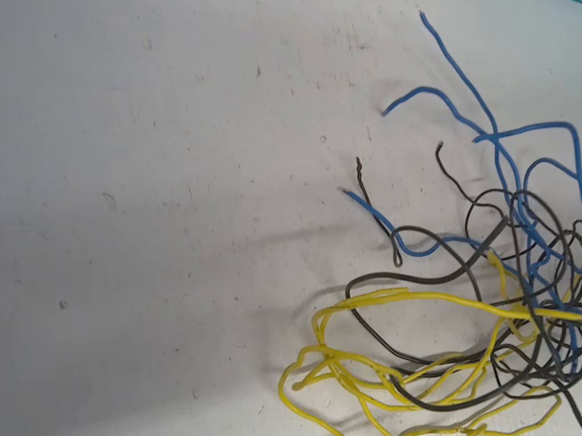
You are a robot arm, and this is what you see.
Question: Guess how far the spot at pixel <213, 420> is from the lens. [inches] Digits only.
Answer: 7.4

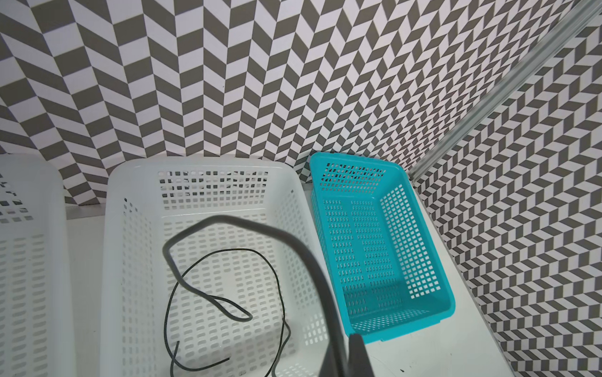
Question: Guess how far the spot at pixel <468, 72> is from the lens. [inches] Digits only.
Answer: 18.5

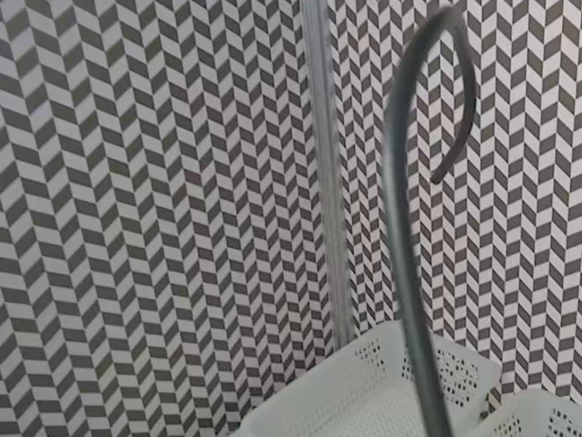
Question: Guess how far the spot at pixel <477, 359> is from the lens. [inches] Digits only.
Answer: 35.8

